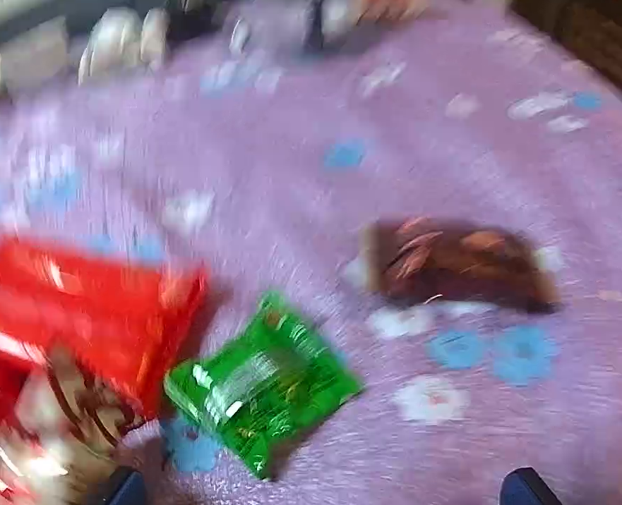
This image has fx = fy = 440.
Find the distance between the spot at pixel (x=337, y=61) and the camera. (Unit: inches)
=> 13.9
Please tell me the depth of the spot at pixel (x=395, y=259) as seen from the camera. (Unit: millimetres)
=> 167
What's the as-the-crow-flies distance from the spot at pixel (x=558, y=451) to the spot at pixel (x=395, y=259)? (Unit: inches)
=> 3.7
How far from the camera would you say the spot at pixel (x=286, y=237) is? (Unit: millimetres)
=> 196
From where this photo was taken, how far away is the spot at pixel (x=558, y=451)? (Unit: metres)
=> 0.113
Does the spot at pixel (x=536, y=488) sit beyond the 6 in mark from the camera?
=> No.
